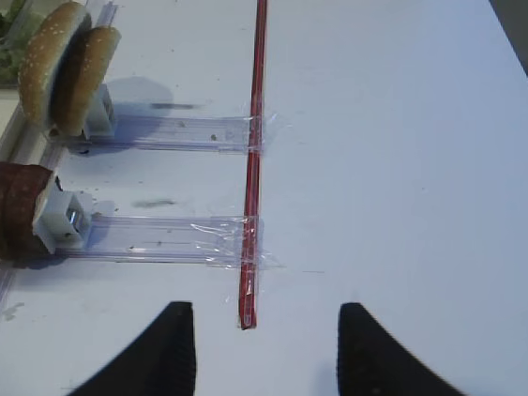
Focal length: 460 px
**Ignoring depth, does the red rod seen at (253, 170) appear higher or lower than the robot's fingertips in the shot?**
higher

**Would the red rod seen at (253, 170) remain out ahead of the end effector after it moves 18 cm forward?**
yes

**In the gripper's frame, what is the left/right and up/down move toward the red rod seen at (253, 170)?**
0.9 cm to the left; 3.4 cm down

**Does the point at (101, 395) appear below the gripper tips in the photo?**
yes

